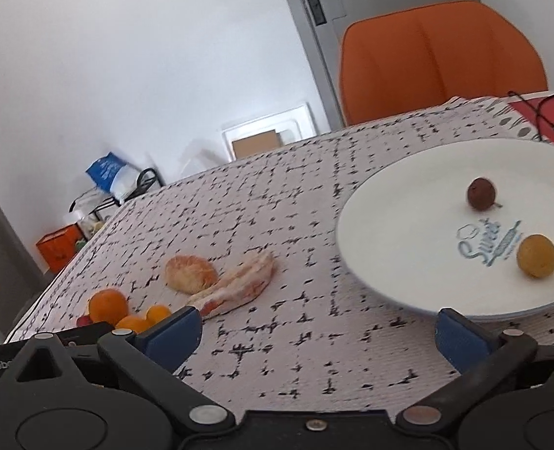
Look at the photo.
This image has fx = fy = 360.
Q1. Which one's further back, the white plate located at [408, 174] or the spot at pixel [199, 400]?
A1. It's the white plate located at [408, 174].

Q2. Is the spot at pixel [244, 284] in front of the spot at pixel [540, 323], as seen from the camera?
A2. No.

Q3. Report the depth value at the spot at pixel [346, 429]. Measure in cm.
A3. 5.3 cm.

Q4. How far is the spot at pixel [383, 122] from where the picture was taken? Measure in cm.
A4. The spot at pixel [383, 122] sits about 50.9 cm away.

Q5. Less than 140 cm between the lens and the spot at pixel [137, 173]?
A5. No.

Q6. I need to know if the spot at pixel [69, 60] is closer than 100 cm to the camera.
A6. No.

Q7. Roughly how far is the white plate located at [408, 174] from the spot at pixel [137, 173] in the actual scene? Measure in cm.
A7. roughly 191.7 cm

